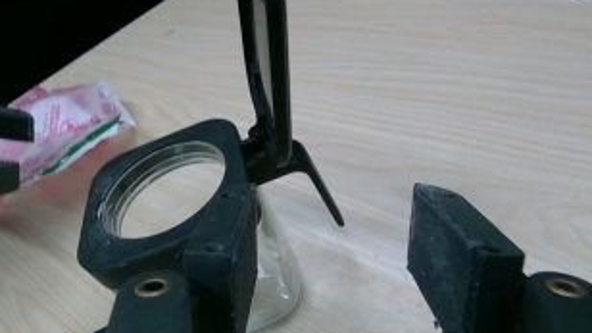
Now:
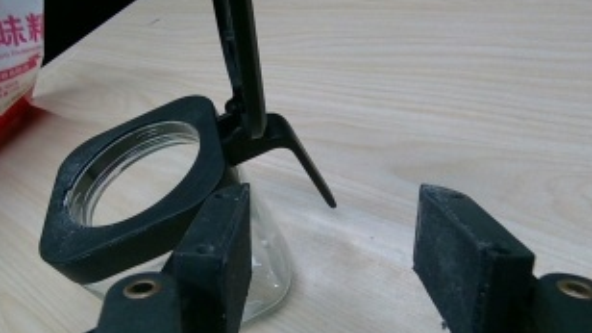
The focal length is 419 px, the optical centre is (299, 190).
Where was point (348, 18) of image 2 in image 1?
[358, 41]
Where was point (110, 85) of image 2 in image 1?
[126, 94]
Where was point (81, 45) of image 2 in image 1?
[97, 52]
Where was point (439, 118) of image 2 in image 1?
[441, 144]
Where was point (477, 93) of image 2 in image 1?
[478, 122]
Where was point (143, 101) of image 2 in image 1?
[158, 111]
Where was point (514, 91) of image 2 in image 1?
[512, 122]
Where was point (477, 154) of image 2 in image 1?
[476, 181]
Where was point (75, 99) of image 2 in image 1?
hidden
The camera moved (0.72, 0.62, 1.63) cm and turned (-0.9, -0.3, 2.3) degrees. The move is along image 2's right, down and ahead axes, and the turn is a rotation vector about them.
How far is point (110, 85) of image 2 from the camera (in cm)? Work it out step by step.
Same point in image 1: (126, 94)
Lens distortion: small
Corrected for the turn = (126, 94) rotated by (0.9, 0.3, -2.3) degrees = (124, 94)
Disparity in x = 124 - 110 = 14 px
Pixels from centre = 124 - 299 = -175 px
Depth = (focal length * move right - pixels from centre * move ahead) / disparity = (419 * 0.72 - (-175) * 1.63) / 14 = (301.68 - (-285.25)) / 14 = 586.93 / 14 = 41.9 cm
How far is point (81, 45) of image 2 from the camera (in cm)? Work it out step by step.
Same point in image 1: (97, 52)
Lens distortion: small
Corrected for the turn = (97, 52) rotated by (0.9, 0.3, -2.3) degrees = (93, 53)
Disparity in x = 93 - 81 = 12 px
Pixels from centre = 93 - 299 = -206 px
Depth = (focal length * move right - pixels from centre * move ahead) / disparity = (419 * 0.72 - (-206) * 1.63) / 12 = (301.68 - (-335.78)) / 12 = 637.46 / 12 = 53.1 cm
